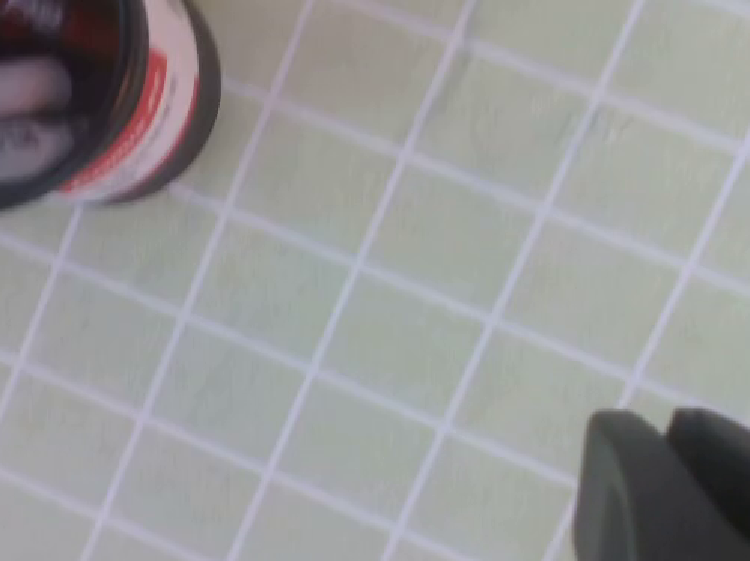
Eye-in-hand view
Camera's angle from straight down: 5°
